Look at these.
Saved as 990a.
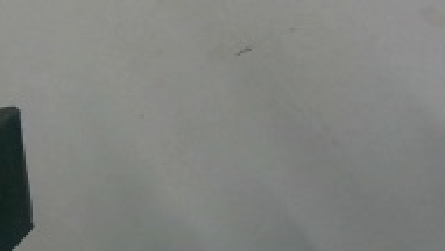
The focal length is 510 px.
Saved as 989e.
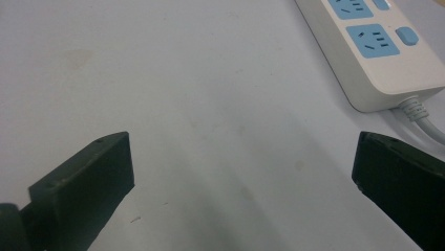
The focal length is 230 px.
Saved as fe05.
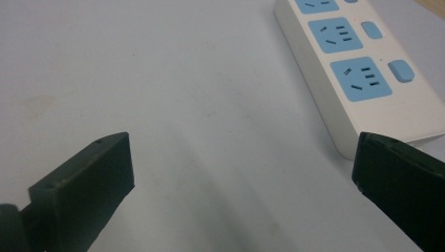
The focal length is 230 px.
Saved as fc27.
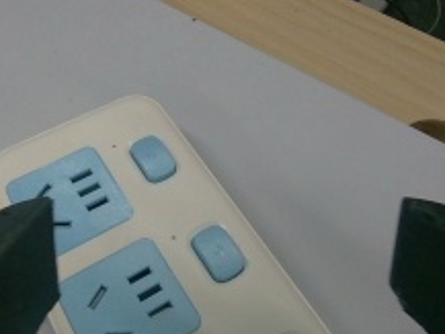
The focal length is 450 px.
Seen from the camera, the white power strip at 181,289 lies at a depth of 135 mm.
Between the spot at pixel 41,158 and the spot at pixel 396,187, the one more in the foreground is the spot at pixel 41,158.
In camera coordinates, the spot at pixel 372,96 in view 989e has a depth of 167 mm.
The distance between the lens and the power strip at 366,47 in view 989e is 178 mm.
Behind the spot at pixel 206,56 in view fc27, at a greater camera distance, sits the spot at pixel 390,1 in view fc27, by 1153 mm.
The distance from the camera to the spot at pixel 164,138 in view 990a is 158 mm.
